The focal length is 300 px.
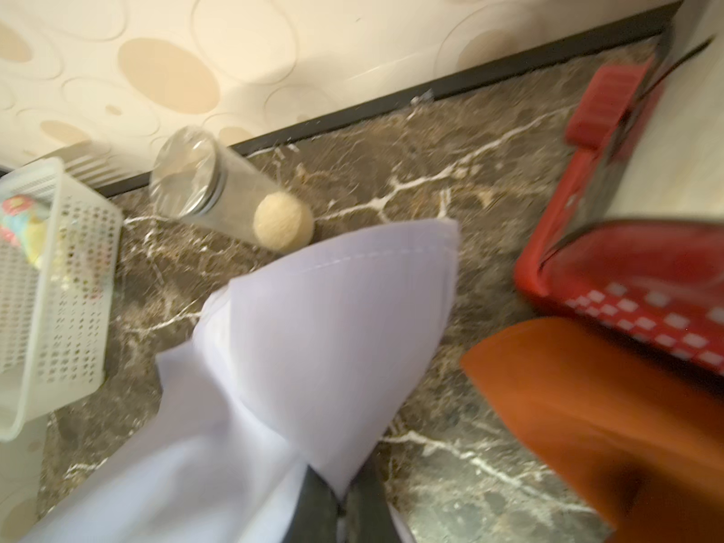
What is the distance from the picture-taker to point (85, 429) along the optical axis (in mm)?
448

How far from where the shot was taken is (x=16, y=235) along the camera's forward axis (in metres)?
0.435

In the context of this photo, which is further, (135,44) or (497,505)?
(135,44)

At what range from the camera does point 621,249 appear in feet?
0.407

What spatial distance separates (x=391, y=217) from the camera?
322mm

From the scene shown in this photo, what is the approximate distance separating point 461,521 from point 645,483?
0.132m

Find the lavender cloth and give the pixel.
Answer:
(321, 339)

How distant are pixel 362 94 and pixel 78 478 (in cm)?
66.5

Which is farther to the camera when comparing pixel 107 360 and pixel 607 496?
pixel 107 360

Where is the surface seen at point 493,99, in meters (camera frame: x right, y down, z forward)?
(0.126, -0.155, 0.303)

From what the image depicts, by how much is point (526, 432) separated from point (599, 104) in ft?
0.688

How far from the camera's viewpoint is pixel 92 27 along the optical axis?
0.274 metres

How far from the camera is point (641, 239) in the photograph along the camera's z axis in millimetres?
114

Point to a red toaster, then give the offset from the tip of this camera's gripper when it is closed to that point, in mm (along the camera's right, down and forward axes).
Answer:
[660, 283], offset (113, -46, 22)

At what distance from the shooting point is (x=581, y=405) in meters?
0.185

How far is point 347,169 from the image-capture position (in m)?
0.349

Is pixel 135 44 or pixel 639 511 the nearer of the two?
pixel 639 511

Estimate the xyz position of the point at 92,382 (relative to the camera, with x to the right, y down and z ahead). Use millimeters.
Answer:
(-405, 155, 427)

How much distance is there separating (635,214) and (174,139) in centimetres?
28.0
